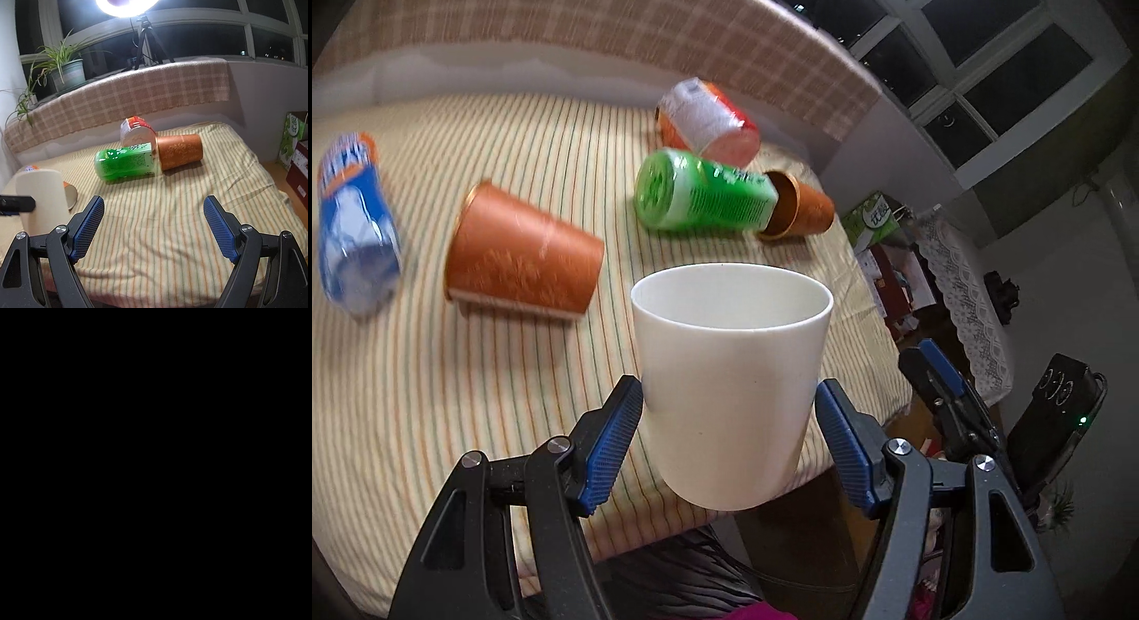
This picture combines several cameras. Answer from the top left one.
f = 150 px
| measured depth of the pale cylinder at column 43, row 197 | 13 centimetres |
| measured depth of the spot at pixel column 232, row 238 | 7 centimetres |
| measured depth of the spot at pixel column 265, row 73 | 36 centimetres |
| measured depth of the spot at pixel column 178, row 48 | 94 centimetres |
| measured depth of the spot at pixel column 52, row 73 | 43 centimetres |
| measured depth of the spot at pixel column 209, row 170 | 27 centimetres |
